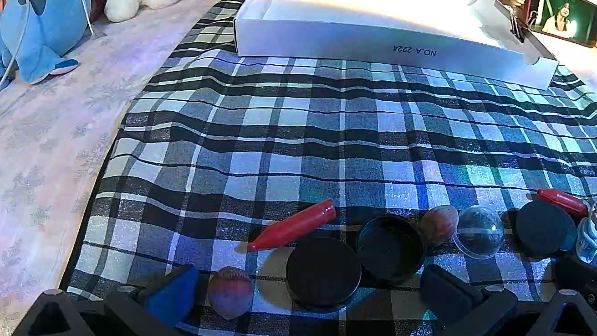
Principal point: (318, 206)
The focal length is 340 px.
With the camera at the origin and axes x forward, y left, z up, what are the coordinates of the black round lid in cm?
(14.4, -0.5, -3.7)
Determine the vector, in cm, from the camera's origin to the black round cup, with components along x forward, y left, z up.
(15.2, -3.6, -2.9)
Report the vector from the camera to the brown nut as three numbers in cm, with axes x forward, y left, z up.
(13.7, 3.4, -4.5)
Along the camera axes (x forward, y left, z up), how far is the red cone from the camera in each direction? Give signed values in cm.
(15.9, 0.8, -1.8)
